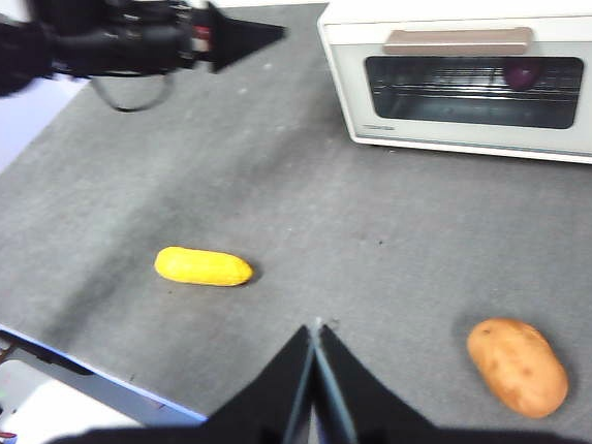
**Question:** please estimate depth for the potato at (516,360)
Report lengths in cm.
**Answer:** 38.4 centimeters.

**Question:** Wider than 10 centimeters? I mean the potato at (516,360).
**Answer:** No.

